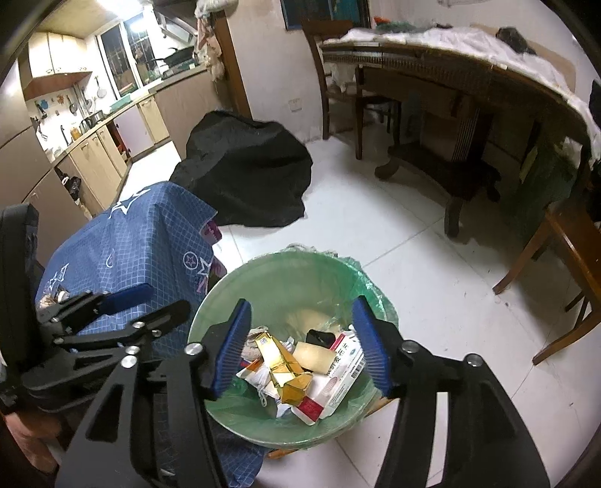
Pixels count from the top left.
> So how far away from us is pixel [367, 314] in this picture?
Looks like 10.1 centimeters.
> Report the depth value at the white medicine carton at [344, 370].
Looks like 24.2 centimeters.
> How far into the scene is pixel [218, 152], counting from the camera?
The depth is 101.5 centimeters.
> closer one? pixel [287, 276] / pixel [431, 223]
That's pixel [287, 276].
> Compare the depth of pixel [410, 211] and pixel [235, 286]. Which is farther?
I think pixel [410, 211].
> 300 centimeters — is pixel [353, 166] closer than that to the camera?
yes
